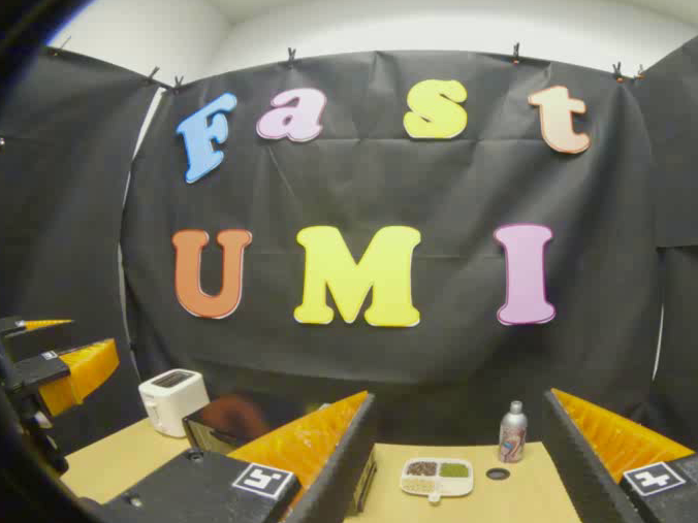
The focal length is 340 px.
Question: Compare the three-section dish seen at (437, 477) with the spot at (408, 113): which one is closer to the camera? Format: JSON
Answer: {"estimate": "three-section dish seen at (437, 477)"}

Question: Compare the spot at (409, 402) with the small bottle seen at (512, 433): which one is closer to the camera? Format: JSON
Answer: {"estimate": "small bottle seen at (512, 433)"}

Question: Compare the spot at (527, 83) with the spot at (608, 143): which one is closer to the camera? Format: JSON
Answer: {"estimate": "spot at (608, 143)"}

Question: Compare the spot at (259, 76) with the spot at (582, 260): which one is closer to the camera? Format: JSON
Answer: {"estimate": "spot at (582, 260)"}

